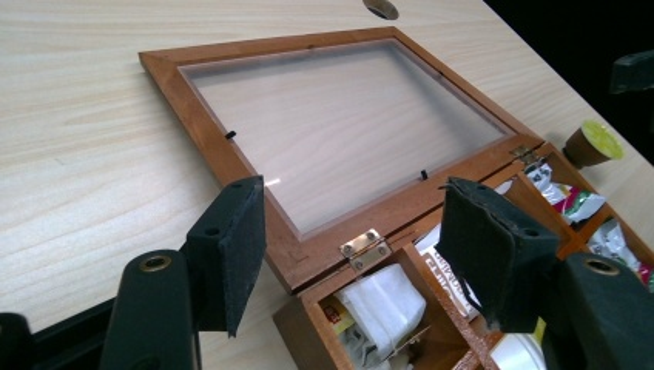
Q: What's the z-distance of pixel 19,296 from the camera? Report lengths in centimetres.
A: 15.0
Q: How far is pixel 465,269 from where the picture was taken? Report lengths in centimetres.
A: 8.8
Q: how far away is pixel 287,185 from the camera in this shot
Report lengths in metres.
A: 0.229
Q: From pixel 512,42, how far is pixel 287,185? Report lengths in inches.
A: 18.2
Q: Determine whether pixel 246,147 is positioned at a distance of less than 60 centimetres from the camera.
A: Yes.
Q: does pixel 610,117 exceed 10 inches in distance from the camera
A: Yes.
